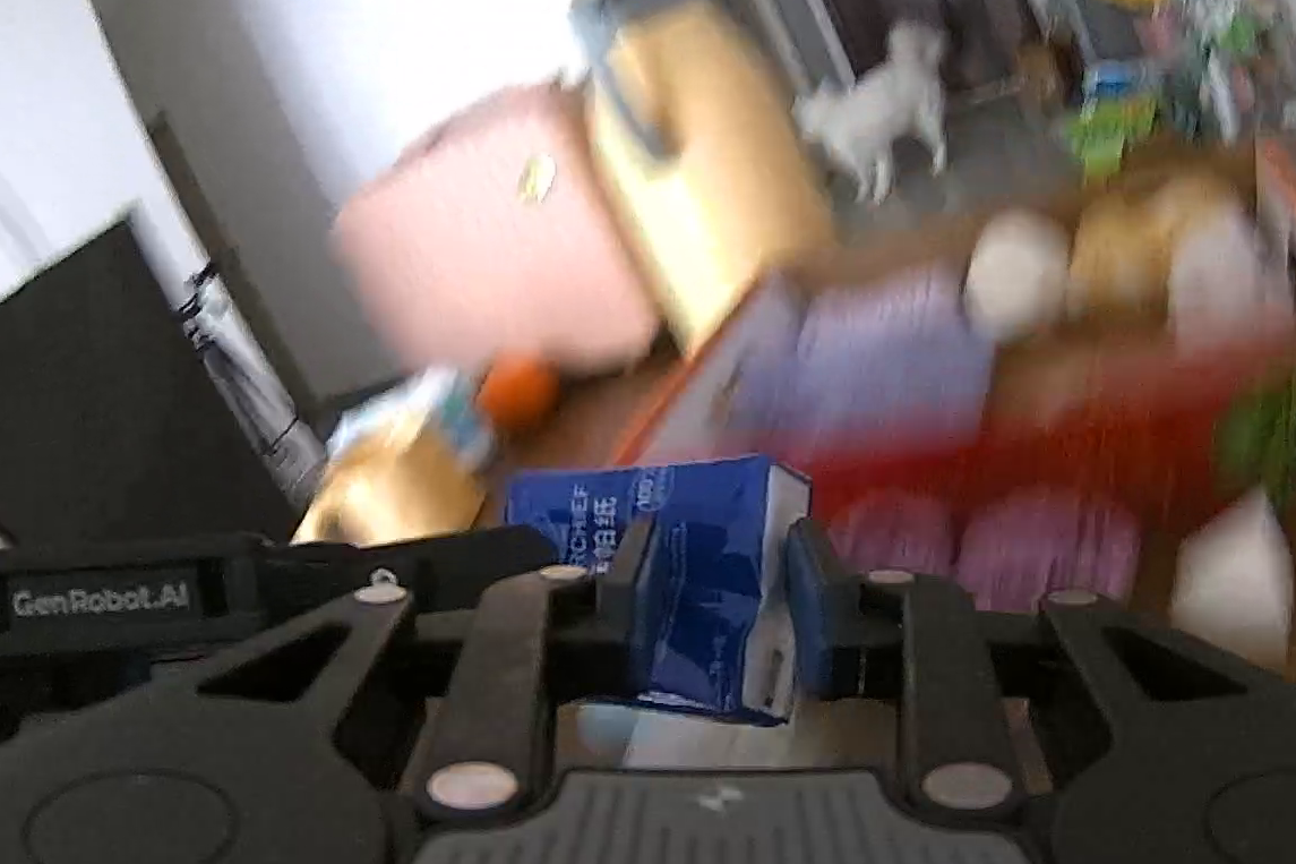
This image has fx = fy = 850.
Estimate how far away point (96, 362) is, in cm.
51.4
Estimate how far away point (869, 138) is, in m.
3.491
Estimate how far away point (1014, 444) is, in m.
0.286
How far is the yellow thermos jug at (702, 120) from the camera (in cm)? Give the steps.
Physical span ≈ 14.1 cm
Edges: (599, 169), (779, 84)
Apparent span = √((779 − 599)² + (169 − 84)²) = 199 px
Distance = focal length × physical span / apparent span = 850 × 14.1 / 199 = 60.2 cm
